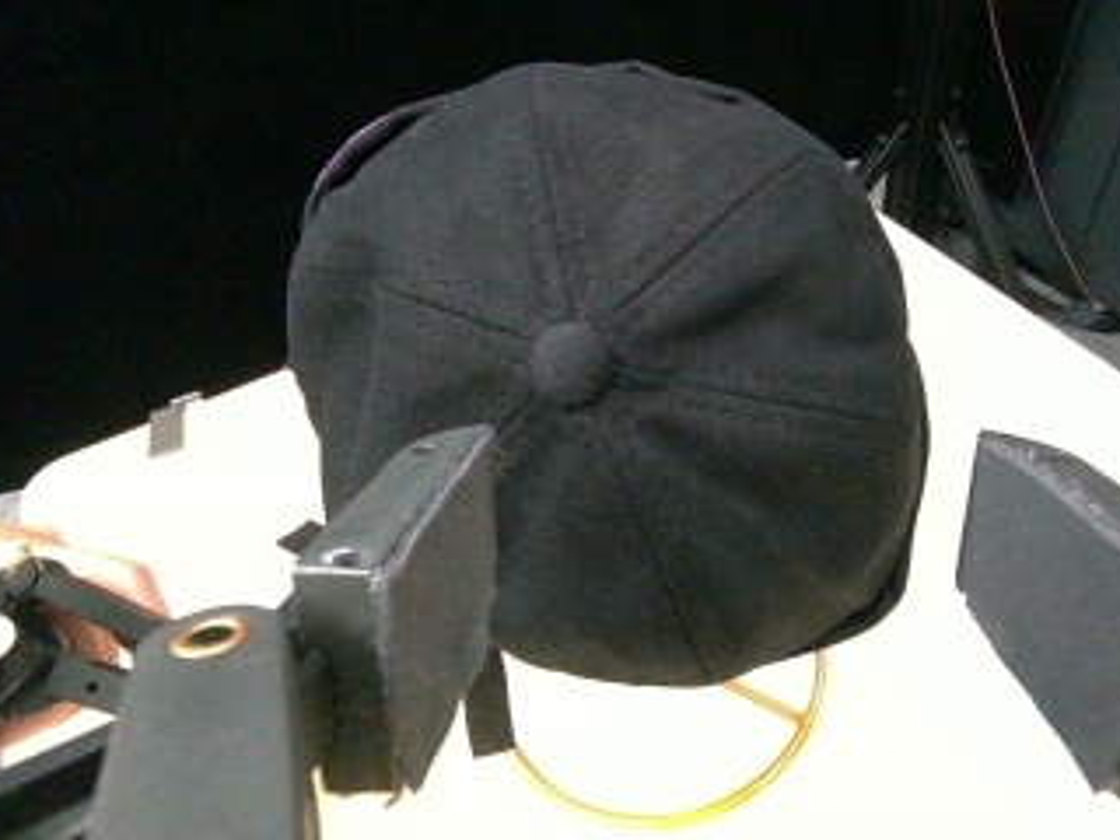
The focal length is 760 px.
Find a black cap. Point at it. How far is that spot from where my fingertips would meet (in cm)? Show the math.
Where the fingertips would meet: at (713, 464), depth ≈ 11.2 cm
Black cap: at (596, 274), depth ≈ 15.5 cm
Ahead = object depth - fingertip depth = 15.5 - 11.2 = 4.3 cm
Right of the fingertips ≈ -2.0 cm
Down from the fingertips ≈ -3.6 cm
Total distance = √(ahead² + right² + down²) = √(4.3² + (-2.0)² + (-3.6)²) = 6.0 cm
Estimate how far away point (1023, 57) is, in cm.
130.3
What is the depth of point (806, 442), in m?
0.167
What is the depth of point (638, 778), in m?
0.317
